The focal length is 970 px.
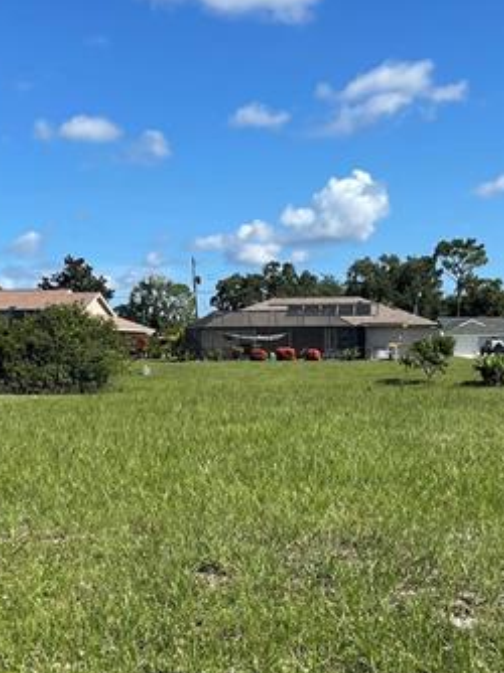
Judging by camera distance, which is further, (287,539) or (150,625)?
(287,539)

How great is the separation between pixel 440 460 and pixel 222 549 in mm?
4363

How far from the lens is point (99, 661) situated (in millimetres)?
4155

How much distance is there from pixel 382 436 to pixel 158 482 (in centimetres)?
456

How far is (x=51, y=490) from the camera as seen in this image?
335 inches

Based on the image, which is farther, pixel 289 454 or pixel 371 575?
pixel 289 454

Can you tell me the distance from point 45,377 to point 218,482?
86.5ft

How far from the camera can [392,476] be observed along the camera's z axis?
9005 millimetres

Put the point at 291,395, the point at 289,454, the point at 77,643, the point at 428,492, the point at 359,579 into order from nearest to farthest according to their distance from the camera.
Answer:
the point at 77,643
the point at 359,579
the point at 428,492
the point at 289,454
the point at 291,395

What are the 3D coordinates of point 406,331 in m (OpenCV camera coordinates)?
(12.52, -0.24, 79.43)

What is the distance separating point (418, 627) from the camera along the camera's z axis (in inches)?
179

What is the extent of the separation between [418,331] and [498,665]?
7672cm

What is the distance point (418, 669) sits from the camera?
4035 mm

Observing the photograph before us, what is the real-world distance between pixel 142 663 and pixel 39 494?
4.44m

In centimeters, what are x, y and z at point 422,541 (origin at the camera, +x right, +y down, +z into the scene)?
(113, 137, 638)

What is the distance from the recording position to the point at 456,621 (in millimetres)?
4725

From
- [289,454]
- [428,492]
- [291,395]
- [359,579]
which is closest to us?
[359,579]

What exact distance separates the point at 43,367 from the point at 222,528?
28.5 metres

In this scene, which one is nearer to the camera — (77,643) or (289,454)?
(77,643)

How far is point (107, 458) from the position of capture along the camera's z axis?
34.4 feet

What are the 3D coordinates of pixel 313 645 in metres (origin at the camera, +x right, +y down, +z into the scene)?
(0.28, 1.42, 4.35)

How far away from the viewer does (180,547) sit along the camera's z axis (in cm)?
632

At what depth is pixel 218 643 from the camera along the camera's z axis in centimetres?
438
